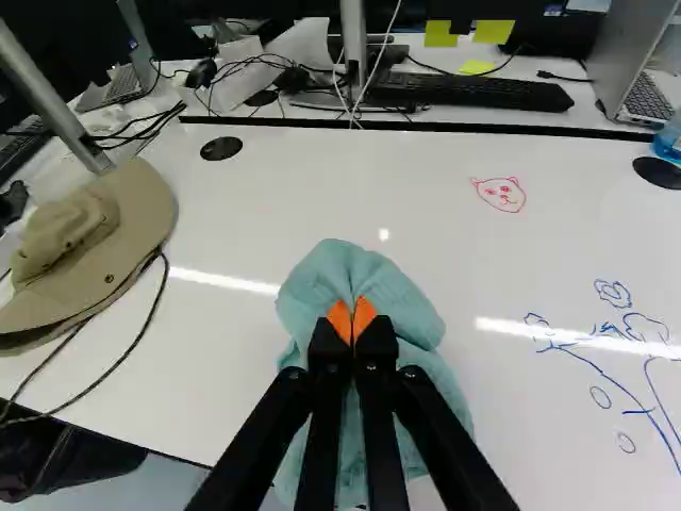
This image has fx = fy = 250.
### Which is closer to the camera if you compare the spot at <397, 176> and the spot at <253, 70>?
the spot at <397, 176>

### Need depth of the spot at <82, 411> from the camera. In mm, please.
about 257mm

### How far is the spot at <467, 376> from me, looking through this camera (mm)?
about 262mm

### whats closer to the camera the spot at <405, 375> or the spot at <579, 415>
the spot at <405, 375>

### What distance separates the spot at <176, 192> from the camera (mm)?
about 458mm

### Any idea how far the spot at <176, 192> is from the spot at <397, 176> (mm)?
about 401mm

